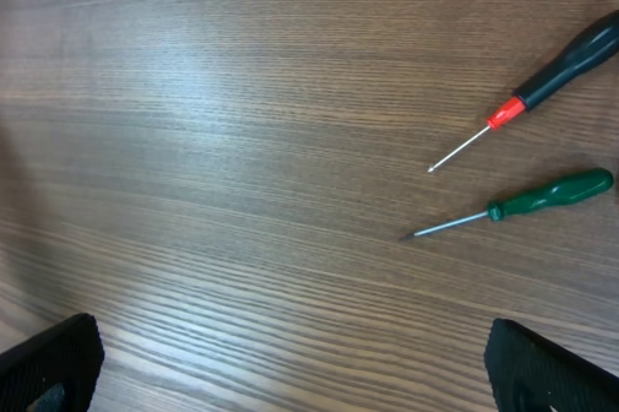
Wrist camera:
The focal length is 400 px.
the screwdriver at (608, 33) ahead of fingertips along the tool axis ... 18.5cm
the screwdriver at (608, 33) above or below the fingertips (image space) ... above
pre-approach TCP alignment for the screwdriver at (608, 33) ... right 18.9cm, then up 5.8cm
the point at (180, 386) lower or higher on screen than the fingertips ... lower
